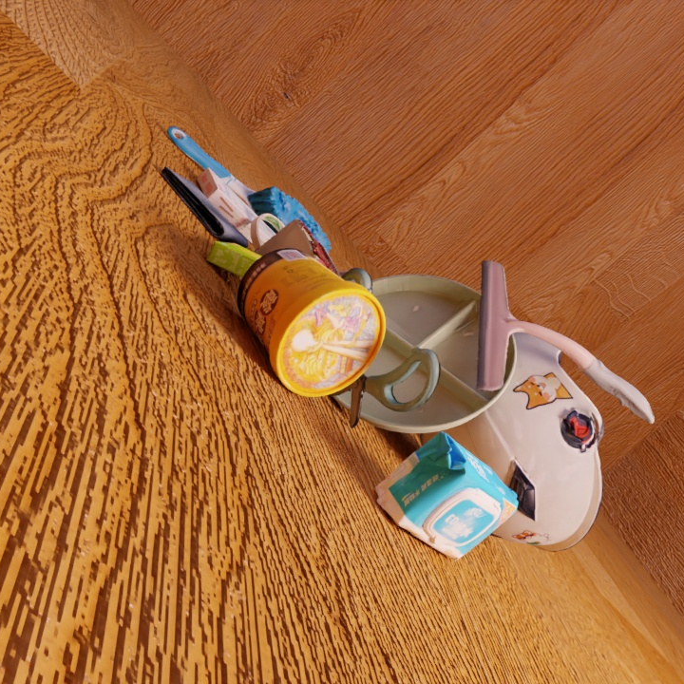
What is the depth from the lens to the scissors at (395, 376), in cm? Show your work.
Edges: (348, 269), (356, 426)
Real span parallel to the image plane ≈ 15.9 cm
Apparent span = √((356 - 348)² + (426 - 269)²) = 157 px
Focal length ≈ 870 px
Distance from the camera = focal length × real span / apparent span = 870 × 15.9 / 157 = 88.1 cm
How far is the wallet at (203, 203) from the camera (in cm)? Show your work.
Edges: (165, 167), (240, 245)
Real span parallel to the image plane ≈ 13.9 cm
Apparent span = √((240 - 165)² + (245 - 167)²) = 108 px
Distance from the camera = focal length × real span / apparent span = 870 × 13.9 / 108 = 112.0 cm
